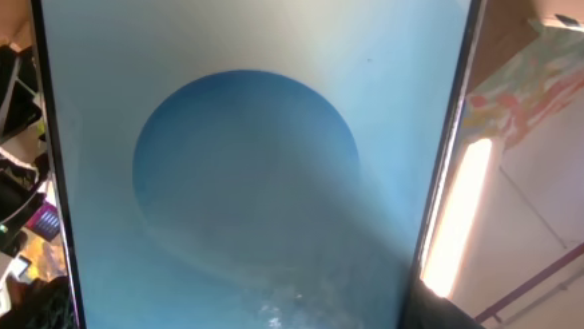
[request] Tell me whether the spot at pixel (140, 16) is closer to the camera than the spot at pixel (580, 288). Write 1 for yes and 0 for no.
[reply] 1
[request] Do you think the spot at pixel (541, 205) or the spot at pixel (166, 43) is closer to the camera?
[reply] spot at pixel (166, 43)
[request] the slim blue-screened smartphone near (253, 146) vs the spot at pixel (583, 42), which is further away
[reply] spot at pixel (583, 42)
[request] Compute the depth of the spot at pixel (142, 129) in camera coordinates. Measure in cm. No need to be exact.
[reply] 7
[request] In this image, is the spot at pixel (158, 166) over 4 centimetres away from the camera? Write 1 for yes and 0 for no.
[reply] 1
